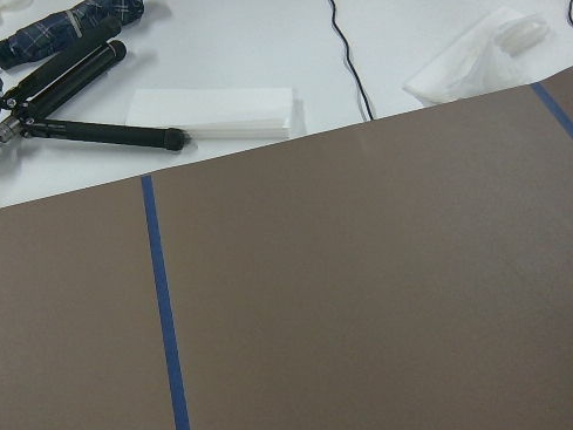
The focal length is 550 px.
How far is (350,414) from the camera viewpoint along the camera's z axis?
38.3cm

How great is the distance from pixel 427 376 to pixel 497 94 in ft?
1.01

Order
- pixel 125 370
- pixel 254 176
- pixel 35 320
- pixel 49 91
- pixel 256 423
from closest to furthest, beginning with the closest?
pixel 256 423, pixel 125 370, pixel 35 320, pixel 254 176, pixel 49 91

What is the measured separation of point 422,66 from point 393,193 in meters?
0.33

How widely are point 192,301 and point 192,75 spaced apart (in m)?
0.42

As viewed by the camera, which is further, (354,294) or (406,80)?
(406,80)

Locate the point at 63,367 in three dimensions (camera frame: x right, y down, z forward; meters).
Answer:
(-0.174, 0.119, 0.412)

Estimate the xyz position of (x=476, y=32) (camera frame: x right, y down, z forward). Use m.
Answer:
(0.257, -0.248, 0.768)

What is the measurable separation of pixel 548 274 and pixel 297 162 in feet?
0.77

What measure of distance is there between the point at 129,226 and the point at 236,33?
0.44 metres

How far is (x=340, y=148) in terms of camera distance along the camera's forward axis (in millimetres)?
531

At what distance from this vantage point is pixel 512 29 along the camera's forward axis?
750 mm

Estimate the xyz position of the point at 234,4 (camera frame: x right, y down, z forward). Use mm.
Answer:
(-81, -330, 864)

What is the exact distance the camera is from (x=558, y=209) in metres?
0.48

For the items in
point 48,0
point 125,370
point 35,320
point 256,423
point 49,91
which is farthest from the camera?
point 48,0

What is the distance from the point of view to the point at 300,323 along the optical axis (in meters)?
0.42

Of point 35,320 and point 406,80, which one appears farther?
point 406,80

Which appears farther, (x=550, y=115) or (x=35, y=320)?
(x=550, y=115)

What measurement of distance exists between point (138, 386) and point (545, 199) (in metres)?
0.37

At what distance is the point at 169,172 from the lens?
524 millimetres

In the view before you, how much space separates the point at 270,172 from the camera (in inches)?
20.39

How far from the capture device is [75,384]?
1.323 ft

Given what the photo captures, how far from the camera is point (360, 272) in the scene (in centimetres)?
45.0
